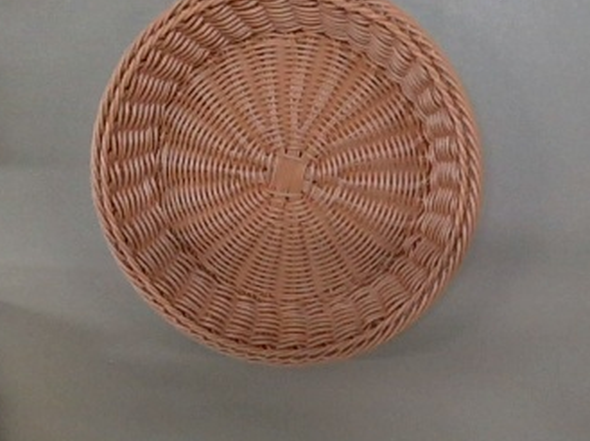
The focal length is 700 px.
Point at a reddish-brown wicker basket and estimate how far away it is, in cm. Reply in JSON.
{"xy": [286, 142], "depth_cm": 55.8}
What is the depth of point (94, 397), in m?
0.633
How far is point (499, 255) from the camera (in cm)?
58.5
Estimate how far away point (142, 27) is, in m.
0.550
